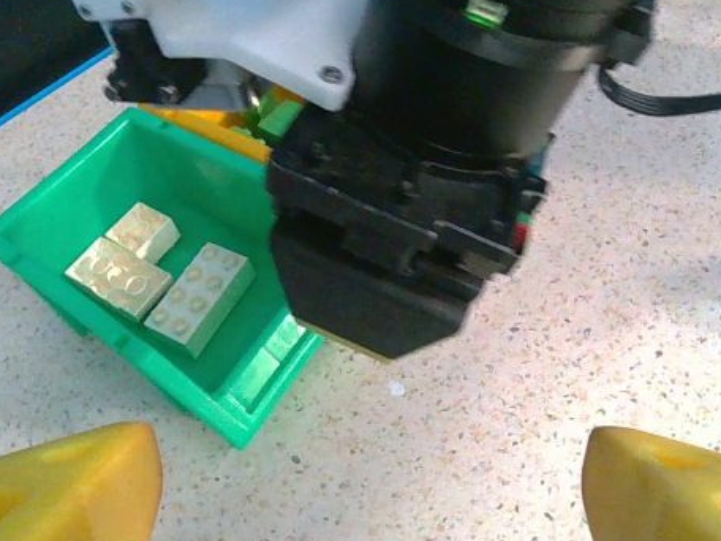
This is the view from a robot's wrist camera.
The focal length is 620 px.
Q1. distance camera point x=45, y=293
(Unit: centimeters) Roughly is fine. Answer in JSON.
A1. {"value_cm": 30}

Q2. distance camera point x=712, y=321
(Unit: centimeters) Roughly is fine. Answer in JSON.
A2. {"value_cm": 33}

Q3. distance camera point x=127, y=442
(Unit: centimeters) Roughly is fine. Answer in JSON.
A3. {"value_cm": 8}

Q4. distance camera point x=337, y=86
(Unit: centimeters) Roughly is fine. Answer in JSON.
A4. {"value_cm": 15}

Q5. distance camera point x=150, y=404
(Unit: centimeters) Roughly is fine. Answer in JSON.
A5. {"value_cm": 35}

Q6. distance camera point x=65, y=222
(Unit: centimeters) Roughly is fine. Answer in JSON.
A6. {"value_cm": 37}

